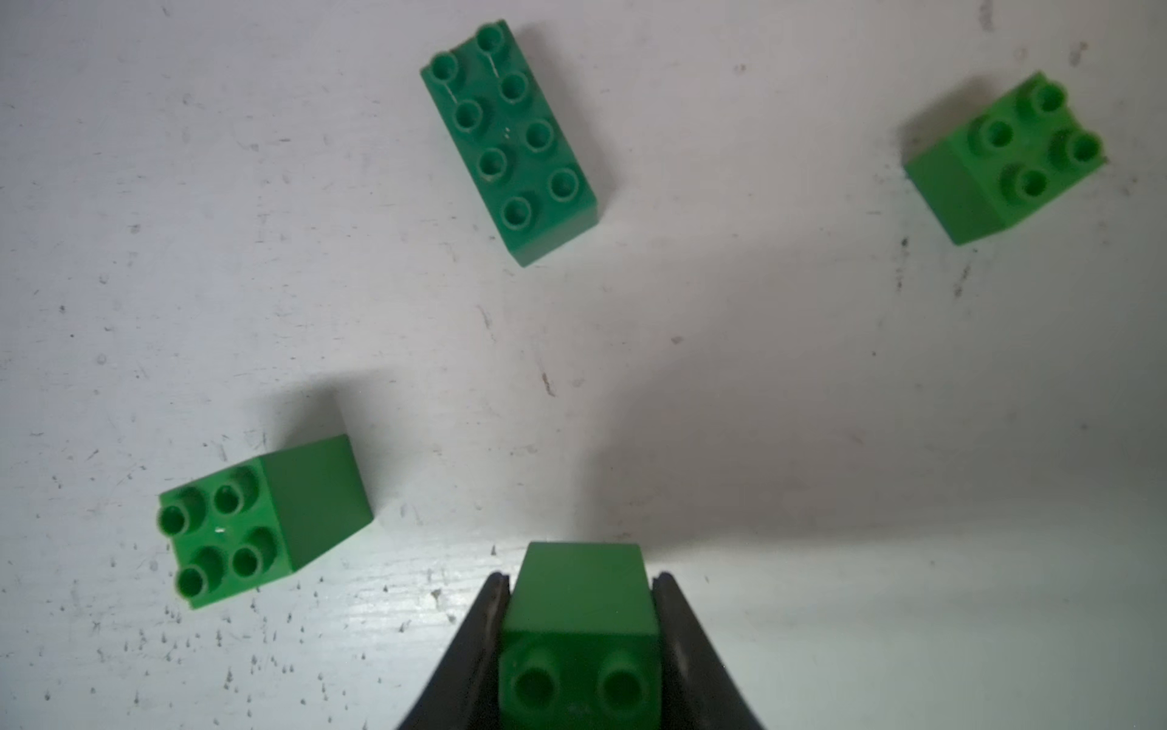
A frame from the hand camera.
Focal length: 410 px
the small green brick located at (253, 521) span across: 3.1cm
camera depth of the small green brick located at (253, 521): 11.2cm
